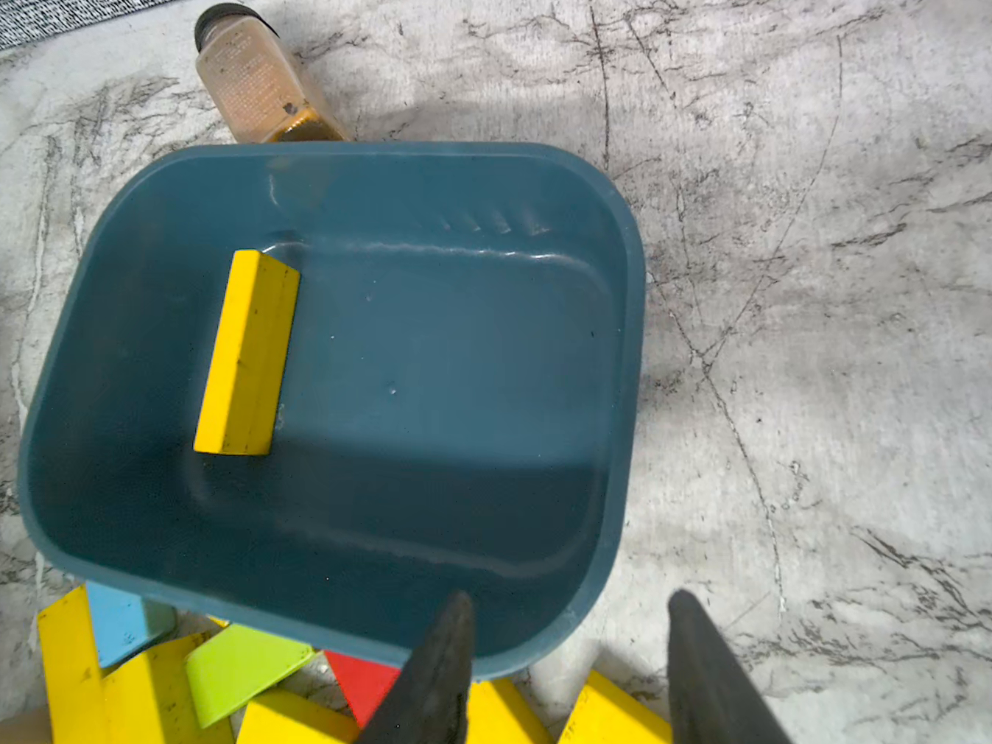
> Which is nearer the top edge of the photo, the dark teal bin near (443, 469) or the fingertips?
the dark teal bin near (443, 469)
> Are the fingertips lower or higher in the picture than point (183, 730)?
higher
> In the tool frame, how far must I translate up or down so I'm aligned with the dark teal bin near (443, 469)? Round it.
down: 6 centimetres
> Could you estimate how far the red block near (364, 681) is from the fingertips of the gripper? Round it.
16 centimetres
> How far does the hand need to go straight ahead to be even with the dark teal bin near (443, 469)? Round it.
11 centimetres
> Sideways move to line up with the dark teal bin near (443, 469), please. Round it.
left: 6 centimetres
